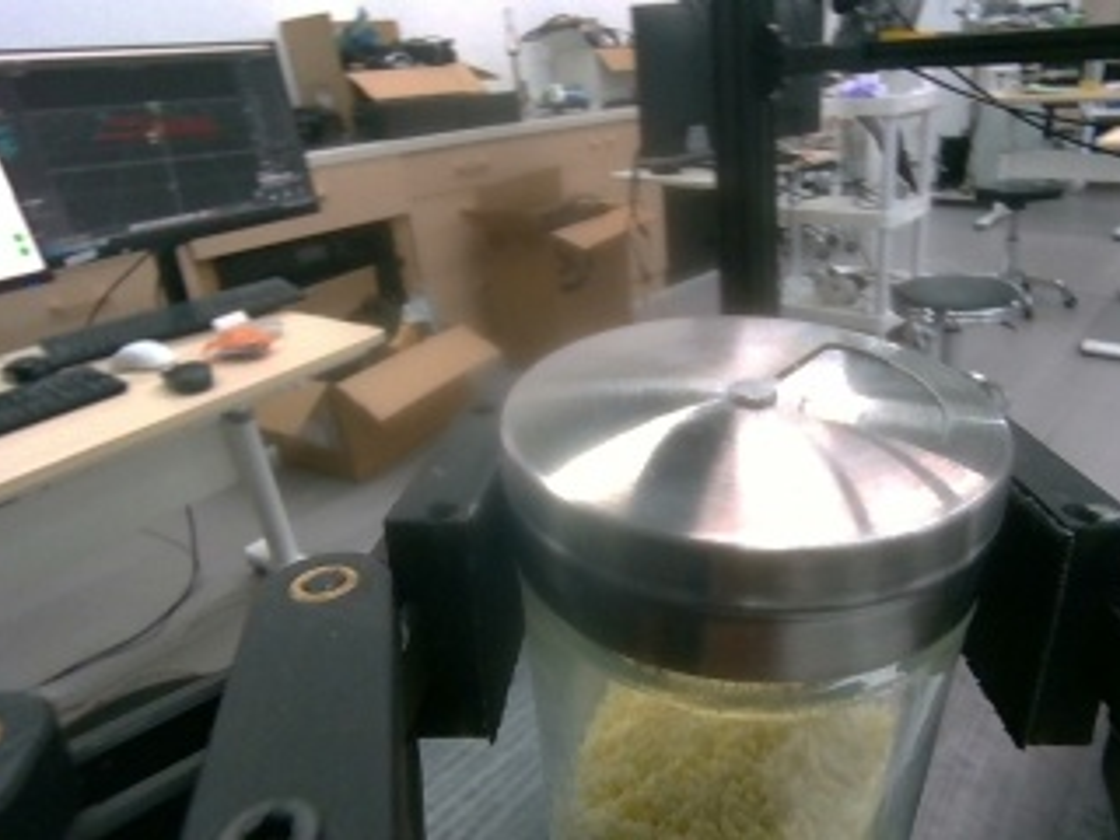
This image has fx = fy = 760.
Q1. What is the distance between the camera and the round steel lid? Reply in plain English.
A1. Approximately 72 millimetres.

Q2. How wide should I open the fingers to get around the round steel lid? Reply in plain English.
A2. Something like 47 millimetres.

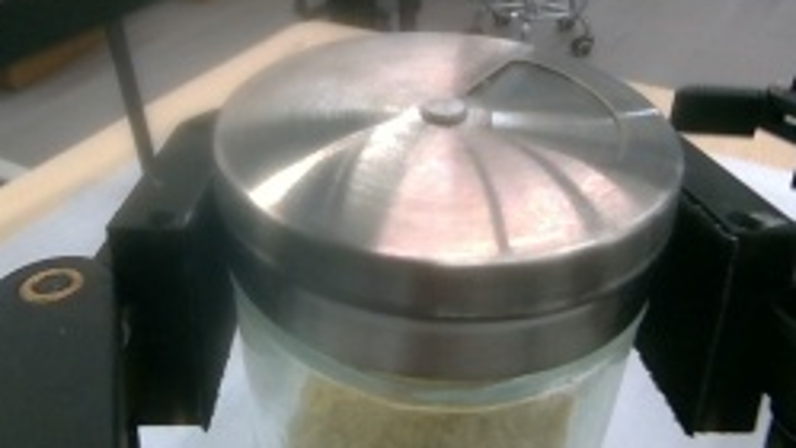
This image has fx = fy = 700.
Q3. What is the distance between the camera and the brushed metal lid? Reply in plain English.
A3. Approximately 73 millimetres.

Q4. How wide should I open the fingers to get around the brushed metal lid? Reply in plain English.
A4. Something like 46 millimetres.

